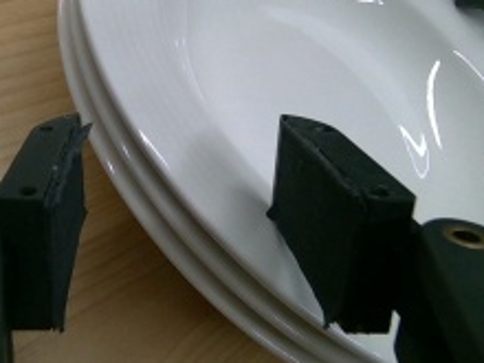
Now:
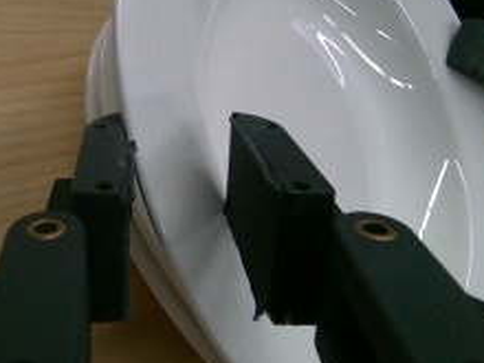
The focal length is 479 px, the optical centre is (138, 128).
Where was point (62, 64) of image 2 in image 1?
[43, 0]
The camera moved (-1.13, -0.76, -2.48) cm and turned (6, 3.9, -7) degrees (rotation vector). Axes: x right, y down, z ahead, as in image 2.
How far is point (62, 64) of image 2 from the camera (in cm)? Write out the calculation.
Match in image 1: (43, 0)
Lens distortion: small
With the camera's turn undone = (43, 0) rotated by (-6, -3.9, 7) degrees = (25, 38)
Parallax in x = 25 - 62 = -37 px
Pixels from centre = 25 - 138 = -113 px
Depth = (focal length * move right - pixels from centre * move ahead) / parallax = (479 * (-1.13) - (-113) * (-2.48)) / (-37) = (-541.27 - 280.24) / (-37) = -821.51 / (-37) = 22.2 cm
